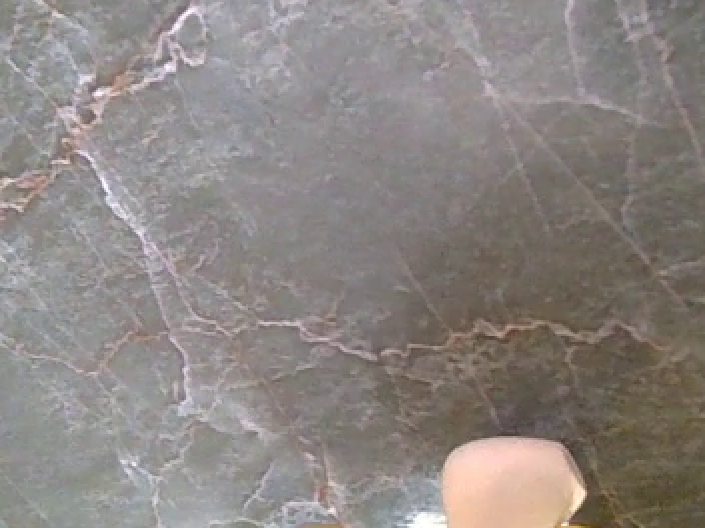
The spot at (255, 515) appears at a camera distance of 117mm.
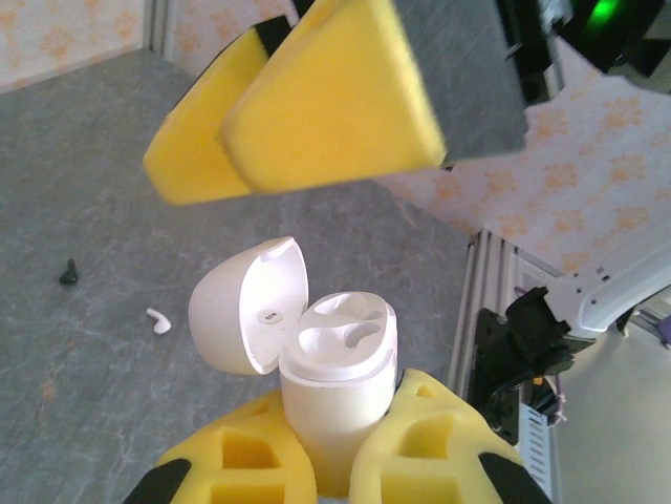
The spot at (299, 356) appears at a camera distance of 71mm.
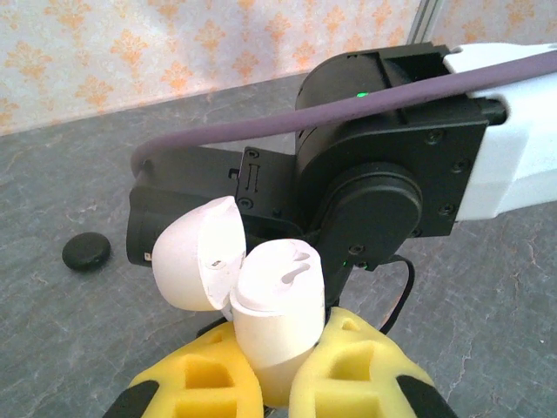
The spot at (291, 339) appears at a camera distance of 69mm.
